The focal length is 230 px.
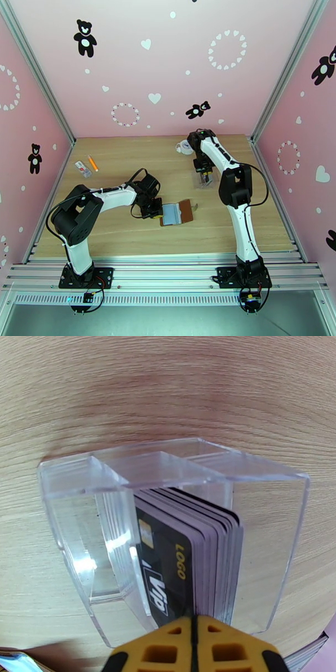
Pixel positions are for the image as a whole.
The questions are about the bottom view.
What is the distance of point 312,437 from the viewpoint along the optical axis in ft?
0.467

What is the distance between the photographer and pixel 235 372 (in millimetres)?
114

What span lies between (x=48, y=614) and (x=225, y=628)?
0.153m

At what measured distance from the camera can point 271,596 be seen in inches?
8.29

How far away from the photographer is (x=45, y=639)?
6.66 inches

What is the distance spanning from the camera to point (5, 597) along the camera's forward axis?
140mm

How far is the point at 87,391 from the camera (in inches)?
4.05

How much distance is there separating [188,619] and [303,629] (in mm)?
342

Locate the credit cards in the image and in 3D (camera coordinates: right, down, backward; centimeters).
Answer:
[173, 557], at (0.2, 2.0, -8.4)

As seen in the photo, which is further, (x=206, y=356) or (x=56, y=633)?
(x=56, y=633)

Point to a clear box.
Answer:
(272,518)

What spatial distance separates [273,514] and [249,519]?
22 mm

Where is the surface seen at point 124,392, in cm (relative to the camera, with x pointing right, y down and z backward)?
(-2.3, -5.7, -10.8)

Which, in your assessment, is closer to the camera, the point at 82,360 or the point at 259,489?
the point at 82,360

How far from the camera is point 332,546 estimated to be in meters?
0.206

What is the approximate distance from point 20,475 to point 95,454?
0.048 m

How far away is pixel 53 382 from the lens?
0.096 m

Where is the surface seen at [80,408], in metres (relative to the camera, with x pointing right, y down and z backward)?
(-0.046, -0.049, -0.106)

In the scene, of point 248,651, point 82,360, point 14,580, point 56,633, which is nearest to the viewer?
point 248,651
